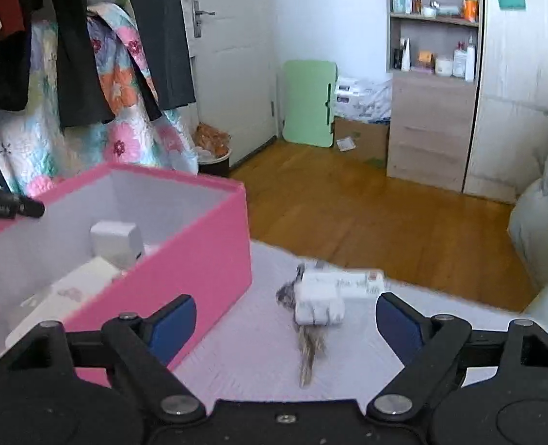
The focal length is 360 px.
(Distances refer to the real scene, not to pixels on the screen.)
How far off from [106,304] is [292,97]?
2403mm

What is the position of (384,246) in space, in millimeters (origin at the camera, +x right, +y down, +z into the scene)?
(466, 100, 1472)

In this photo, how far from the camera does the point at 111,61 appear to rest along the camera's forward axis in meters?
0.961

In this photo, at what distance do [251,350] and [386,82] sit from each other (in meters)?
1.997

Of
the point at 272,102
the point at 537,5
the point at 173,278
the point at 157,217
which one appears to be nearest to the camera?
the point at 173,278

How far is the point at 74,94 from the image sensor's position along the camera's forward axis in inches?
34.18

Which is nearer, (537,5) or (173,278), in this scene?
(173,278)

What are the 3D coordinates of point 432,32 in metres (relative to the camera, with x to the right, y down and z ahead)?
(0.845, -1.023, 1.615)

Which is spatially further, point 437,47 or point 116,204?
point 437,47

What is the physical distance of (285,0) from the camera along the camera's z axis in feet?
6.689

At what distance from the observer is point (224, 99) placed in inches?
77.54

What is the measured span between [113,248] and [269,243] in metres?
1.162

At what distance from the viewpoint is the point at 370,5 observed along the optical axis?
69.88 inches

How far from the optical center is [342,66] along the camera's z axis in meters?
2.097

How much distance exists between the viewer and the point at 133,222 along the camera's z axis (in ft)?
1.384

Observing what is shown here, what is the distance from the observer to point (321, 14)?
197.9 centimetres

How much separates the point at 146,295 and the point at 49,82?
90.3 cm

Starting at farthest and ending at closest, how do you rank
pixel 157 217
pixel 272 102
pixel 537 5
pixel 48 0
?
pixel 272 102
pixel 537 5
pixel 48 0
pixel 157 217

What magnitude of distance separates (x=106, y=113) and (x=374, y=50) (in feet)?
5.337

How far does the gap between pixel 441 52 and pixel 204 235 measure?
191.3cm

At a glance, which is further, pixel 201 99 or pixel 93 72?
pixel 201 99

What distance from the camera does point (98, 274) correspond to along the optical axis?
1.182ft

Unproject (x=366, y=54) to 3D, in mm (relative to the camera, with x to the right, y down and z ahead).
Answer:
(553, -1020, 1968)
